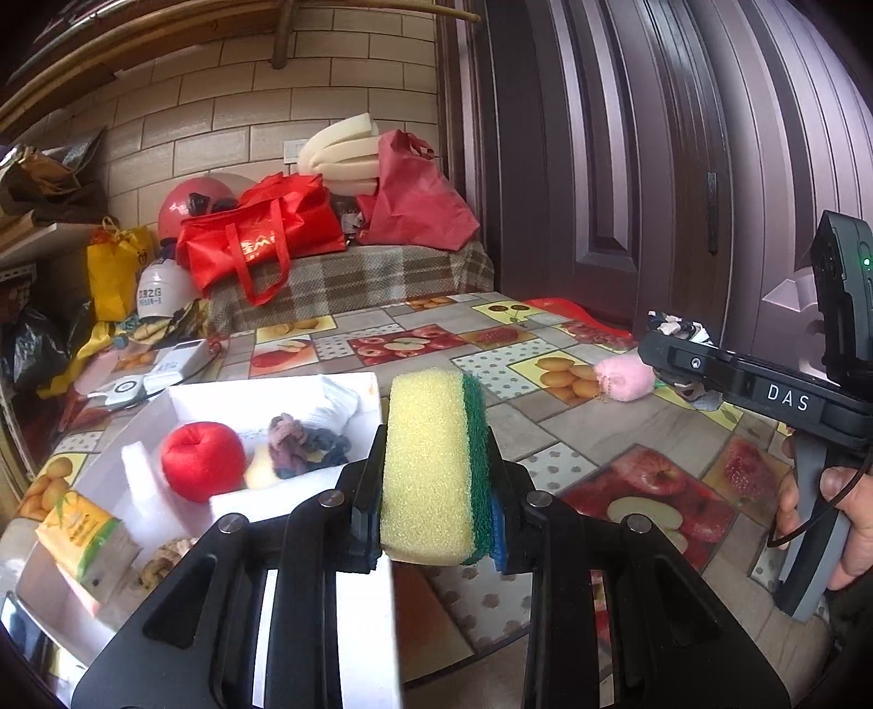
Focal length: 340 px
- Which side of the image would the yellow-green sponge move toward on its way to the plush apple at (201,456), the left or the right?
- Left
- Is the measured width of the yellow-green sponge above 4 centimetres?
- No
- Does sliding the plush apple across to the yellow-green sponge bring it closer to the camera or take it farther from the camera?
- Closer
